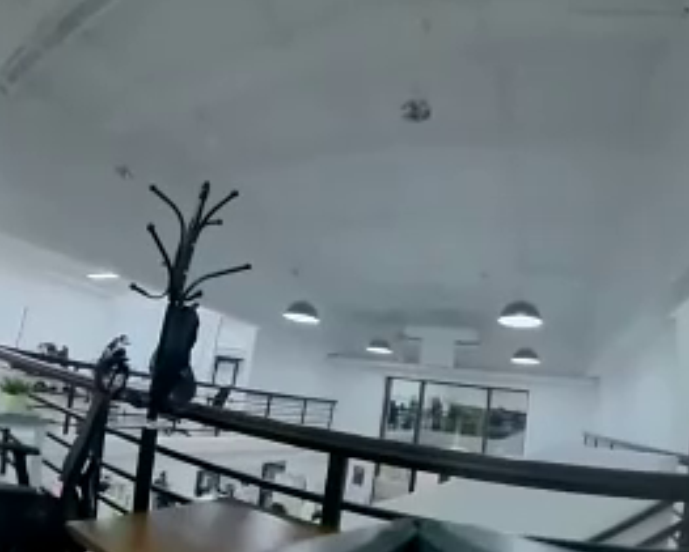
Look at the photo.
**Estimate the camera's range to the table at <179, 540>.**
2.7 ft

**Checking: how far is point <640, 74> from my camera right now?**
7.5 ft

**What's the 3D distance the table at <179, 540> to point <514, 51>?**
10.8 ft

**camera to point <331, 357> distance pls**
20.8 ft

**How much is the distance from point <95, 205> to point <514, 40>?**
15.2 ft

**Is point <514, 51> less than 20 ft away from where the picture was taken? True or false?**
True

